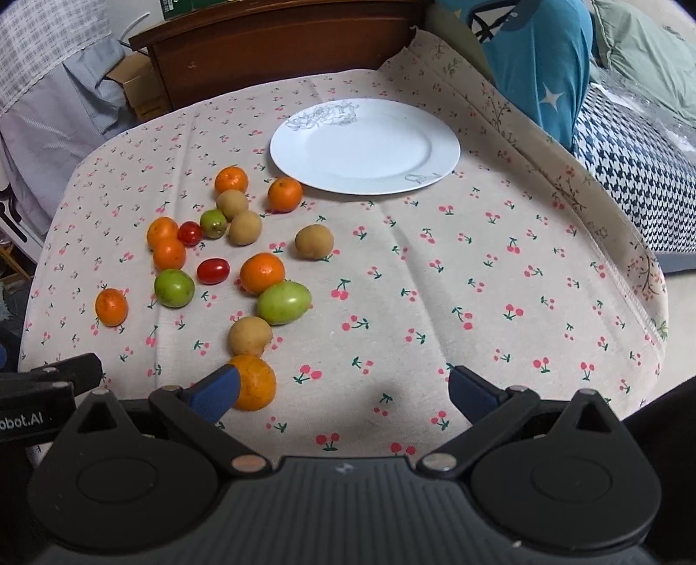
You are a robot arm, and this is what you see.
what depth is point x=248, y=141 at
Report lengths in cm. Use a full sentence. Point x=248, y=141 is at a depth of 35.1 centimetres.
Guess how far the white plate seen at x=366, y=144 is from the lens. Report lengths in cm. Use a full sentence. The distance between the lens and the white plate seen at x=366, y=144 is 32.8 centimetres.
Check whether the distance from the camera to the fruits seen at x=263, y=274 is below 30 centimetres. yes
the depth at point x=403, y=280 in cm? Use a full sentence. From where the picture was taken, point x=403, y=280 is about 23.4 centimetres away.
Note to self: check how much farther point x=225, y=47 is from the camera than point x=107, y=276. Report lengths in cm. Use a full sentence. The offset in depth of point x=225, y=47 relative to point x=107, y=276 is 13.1 centimetres.
